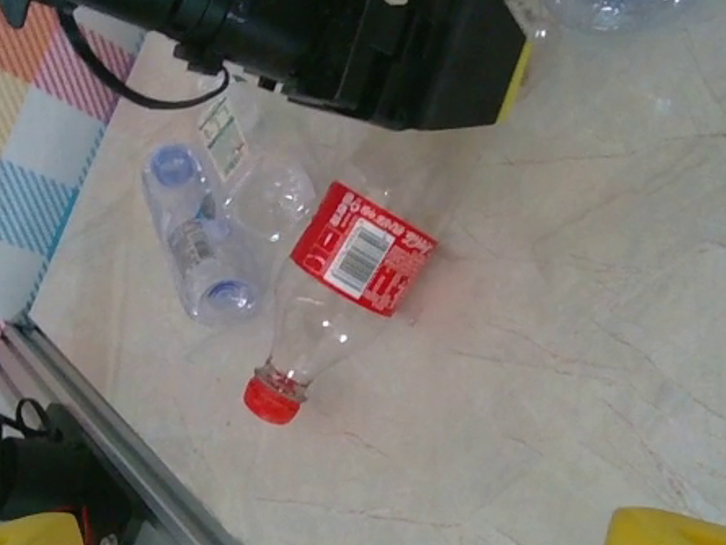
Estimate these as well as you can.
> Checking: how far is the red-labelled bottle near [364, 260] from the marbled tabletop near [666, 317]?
13.0 cm
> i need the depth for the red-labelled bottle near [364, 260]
30.3 cm
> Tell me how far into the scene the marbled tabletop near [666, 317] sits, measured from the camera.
25.5 cm
